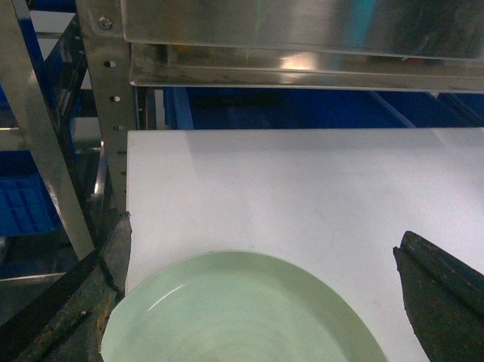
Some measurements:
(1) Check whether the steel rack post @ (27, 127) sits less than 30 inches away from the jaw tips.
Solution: yes
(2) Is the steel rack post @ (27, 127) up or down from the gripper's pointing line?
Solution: down
